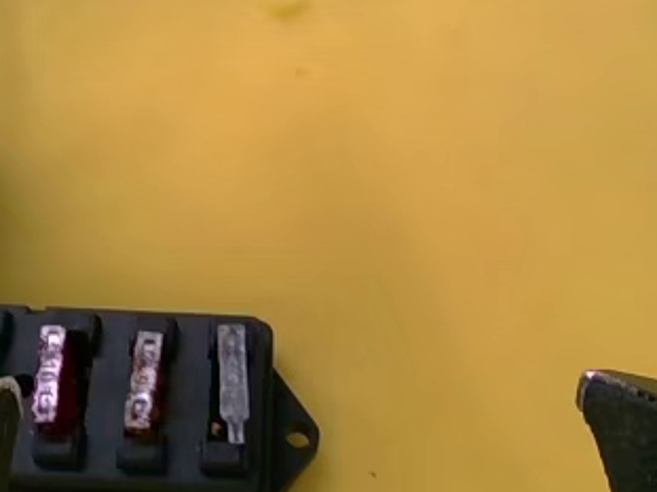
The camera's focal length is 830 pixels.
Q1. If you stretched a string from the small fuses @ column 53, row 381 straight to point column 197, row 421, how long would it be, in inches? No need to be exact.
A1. About 1 inch.

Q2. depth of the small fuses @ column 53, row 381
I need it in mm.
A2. About 149 millimetres.

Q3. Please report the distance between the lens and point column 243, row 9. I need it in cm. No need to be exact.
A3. About 24 centimetres.

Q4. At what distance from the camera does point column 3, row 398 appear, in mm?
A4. About 92 millimetres.

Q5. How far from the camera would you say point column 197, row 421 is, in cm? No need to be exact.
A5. About 15 centimetres.

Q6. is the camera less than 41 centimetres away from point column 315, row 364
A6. Yes.

